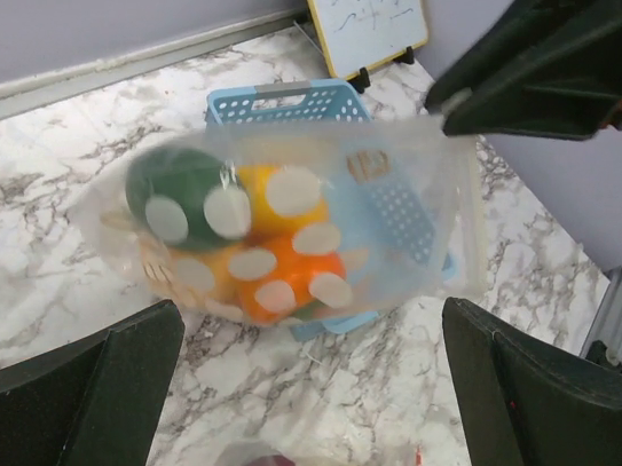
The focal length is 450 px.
Which one is deeper in the image, the spot at <319, 81> or the spot at <29, 134>?
The spot at <319, 81>
Which one is deeper in the image, the spot at <370, 1> or the spot at <181, 9>?
The spot at <370, 1>
Which one is deeper in the image, the spot at <31, 109> or the spot at <189, 21>?
The spot at <189, 21>
Work out how far the spot at <401, 353> is from the camera's viewpoint.
54.9 cm
